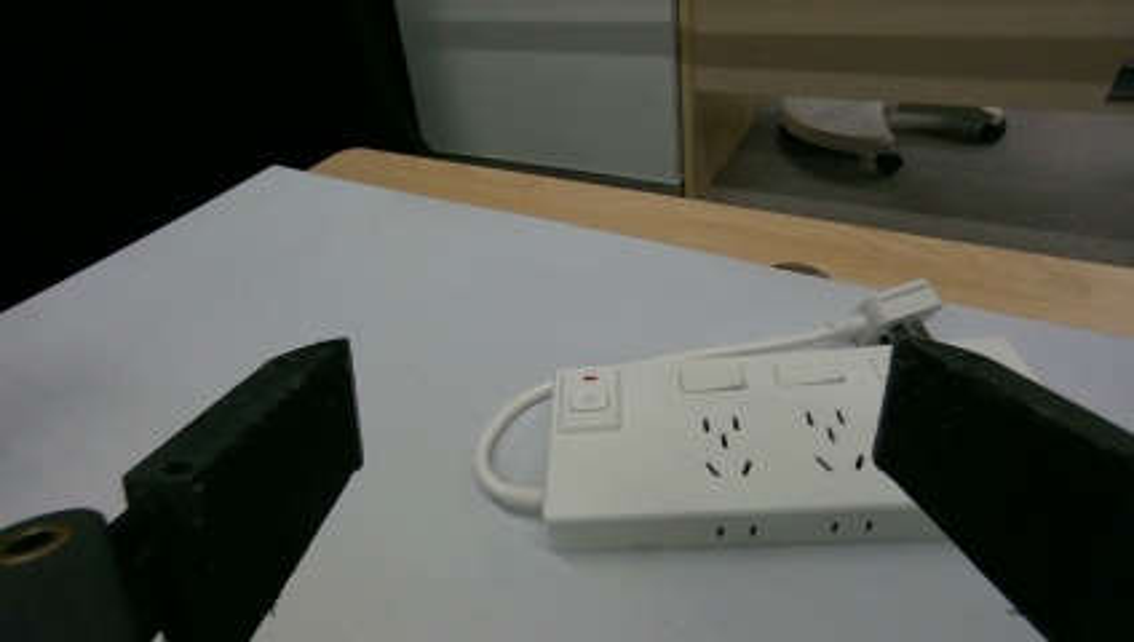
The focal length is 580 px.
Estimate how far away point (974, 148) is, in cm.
164.0
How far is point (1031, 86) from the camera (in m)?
1.113
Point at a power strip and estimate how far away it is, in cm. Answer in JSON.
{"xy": [710, 448], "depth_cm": 24.6}
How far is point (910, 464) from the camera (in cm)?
8.8
